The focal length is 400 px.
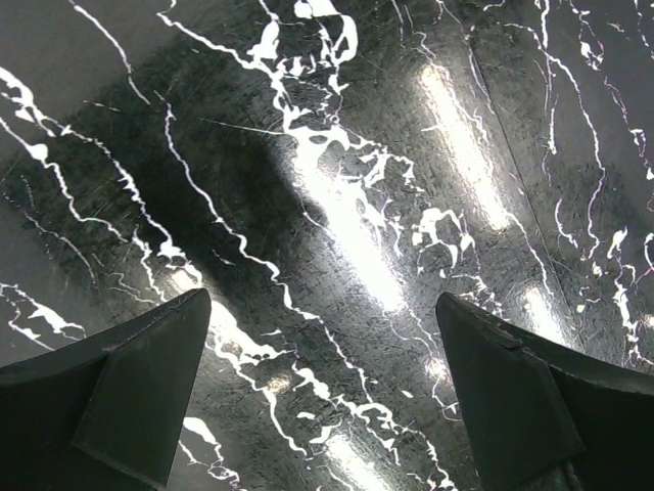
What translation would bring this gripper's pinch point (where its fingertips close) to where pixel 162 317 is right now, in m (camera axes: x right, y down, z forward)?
(-0.045, 0.000, -0.037)

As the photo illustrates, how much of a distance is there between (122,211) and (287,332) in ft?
0.355

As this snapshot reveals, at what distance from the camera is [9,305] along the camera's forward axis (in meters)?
0.187

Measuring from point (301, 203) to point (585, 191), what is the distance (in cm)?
19.0

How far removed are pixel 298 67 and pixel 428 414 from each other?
9.29 inches

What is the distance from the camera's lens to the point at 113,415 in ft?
0.280

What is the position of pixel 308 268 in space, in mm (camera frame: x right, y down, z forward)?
(-11, 11, 222)

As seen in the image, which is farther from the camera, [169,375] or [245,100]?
[245,100]

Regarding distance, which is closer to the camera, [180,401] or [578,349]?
[180,401]

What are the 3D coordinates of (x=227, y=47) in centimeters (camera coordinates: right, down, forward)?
(-4.6, -9.3, 18.2)

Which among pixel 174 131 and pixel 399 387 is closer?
pixel 174 131

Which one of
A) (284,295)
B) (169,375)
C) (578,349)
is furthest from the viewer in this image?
(578,349)

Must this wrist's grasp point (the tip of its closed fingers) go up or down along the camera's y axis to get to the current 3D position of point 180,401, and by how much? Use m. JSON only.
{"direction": "down", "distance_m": 0.028}

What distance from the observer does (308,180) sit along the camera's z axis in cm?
20.9

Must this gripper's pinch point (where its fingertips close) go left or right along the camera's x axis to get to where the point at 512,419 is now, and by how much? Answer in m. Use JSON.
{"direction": "right", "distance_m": 0.044}

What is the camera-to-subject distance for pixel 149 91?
0.584ft

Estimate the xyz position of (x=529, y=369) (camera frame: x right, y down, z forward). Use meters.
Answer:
(0.043, 0.025, 0.083)

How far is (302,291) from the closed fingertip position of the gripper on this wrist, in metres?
0.077

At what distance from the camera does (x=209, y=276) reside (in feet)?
0.685

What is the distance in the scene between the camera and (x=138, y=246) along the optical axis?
0.195m

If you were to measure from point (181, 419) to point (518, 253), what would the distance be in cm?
22.3

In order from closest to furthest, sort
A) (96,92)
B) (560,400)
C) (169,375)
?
(560,400) < (169,375) < (96,92)

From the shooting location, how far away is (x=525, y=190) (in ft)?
0.810

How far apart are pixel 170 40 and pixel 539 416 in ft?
0.638

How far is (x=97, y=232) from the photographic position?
0.188 m

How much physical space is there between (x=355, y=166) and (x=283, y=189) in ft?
0.133

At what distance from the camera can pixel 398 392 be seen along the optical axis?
0.865ft
